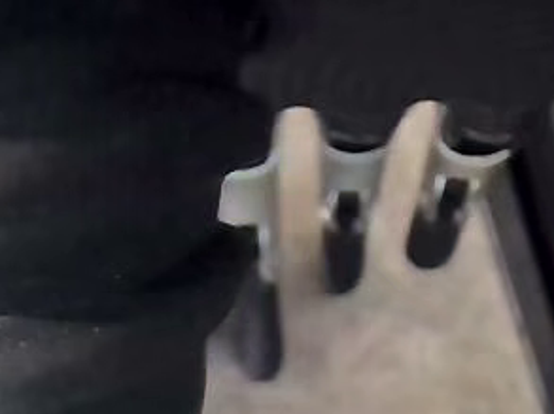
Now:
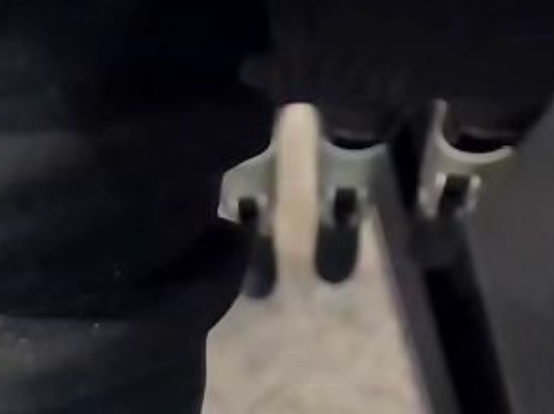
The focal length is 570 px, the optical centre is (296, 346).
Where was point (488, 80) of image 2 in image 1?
on the gripper
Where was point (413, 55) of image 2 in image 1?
on the gripper
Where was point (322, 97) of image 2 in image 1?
on the gripper
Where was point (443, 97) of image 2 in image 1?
on the gripper
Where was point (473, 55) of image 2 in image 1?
on the gripper
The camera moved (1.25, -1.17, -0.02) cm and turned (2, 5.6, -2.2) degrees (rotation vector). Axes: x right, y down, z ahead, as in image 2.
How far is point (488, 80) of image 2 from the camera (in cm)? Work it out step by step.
In image 1: it moves with the camera, so can't triangulate
Depth ≈ 7.7 cm
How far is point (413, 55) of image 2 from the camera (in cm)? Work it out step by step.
In image 1: it moves with the camera, so can't triangulate
Depth ≈ 6.9 cm
